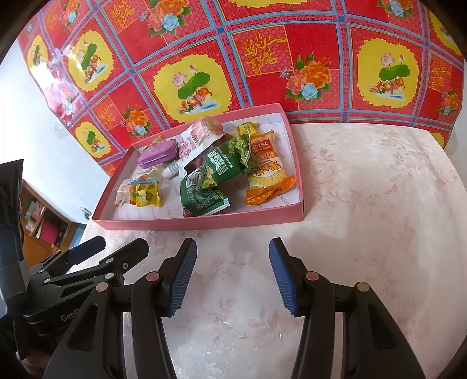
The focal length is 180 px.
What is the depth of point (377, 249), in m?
0.112
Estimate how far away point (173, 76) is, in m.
0.204
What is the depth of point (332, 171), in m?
0.174
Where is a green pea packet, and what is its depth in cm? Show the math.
Pixel: (234, 158)
Endpoints: (201, 172), (251, 150)
Span in pixels = √((251 - 201)² + (172 - 150)²) = 55 px
Actual span ≈ 5.1 cm
Depth = focal length · actual span / span in pixels = 180 · 5.1 / 55 = 16.7 cm
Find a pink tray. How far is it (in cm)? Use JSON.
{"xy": [292, 212], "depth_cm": 13.8}
